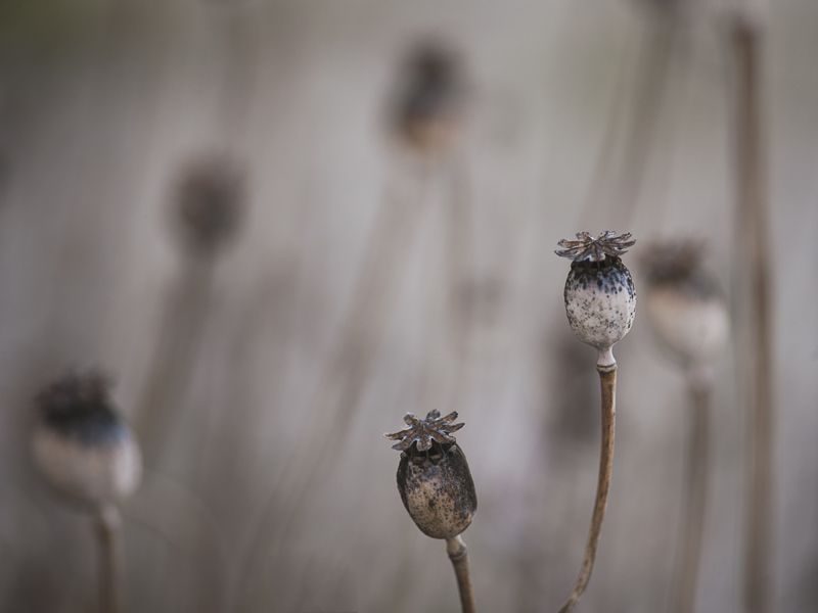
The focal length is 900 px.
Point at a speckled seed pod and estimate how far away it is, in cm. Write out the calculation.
Position in the image: (85, 441)
Edges: (59, 379), (110, 502)
Size in the image = √((110 - 59)² + (502 - 379)²) = 133 px
Physical size ≈ 2.9 cm
Distance = focal length × physical size / size in the image = 900 × 2.9 / 133 = 19.6 cm
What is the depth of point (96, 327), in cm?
40.1
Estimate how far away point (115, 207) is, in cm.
43.5
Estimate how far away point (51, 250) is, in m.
0.413
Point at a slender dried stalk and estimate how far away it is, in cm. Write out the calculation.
Position in the image: (175, 354)
Edges: (146, 460), (201, 260)
Size in the image = √((201 - 146)² + (460 - 260)²) = 207 px
Physical size ≈ 7.4 cm
Distance = focal length × physical size / size in the image = 900 × 7.4 / 207 = 32.2 cm
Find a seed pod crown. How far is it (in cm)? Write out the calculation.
Position in the image: (80, 407)
Edges: (42, 390), (123, 430)
Size in the image = √((123 - 42)² + (430 - 390)²) = 90 px
Physical size ≈ 2.0 cm
Distance = focal length × physical size / size in the image = 900 × 2.0 / 90 = 20.0 cm
